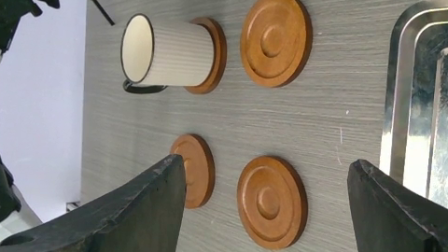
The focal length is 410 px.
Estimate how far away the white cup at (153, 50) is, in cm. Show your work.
True size ~ 12.2 cm
Opposite edges: (121, 50), (214, 50)
Size in the image = 214 - 121 = 93 px
Depth = focal length * true size / size in the image = 410 * 12.2 / 93 = 53.8 cm
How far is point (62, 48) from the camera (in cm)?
93.2
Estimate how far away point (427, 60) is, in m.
0.348
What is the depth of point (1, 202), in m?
0.491
